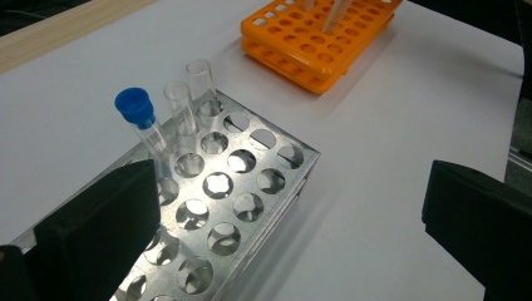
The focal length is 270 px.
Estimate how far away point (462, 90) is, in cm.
36.4
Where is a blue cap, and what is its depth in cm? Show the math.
Location: (133, 104)
Opposite edges: (124, 118), (148, 100)
Size in the image = sqrt((148 - 124)**2 + (118 - 100)**2) = 30 px
Real size ~ 1.5 cm
Depth = focal length * real size / size in the image = 270 * 1.5 / 30 = 13.5 cm
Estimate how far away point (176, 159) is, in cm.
17.5
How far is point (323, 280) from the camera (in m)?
0.214
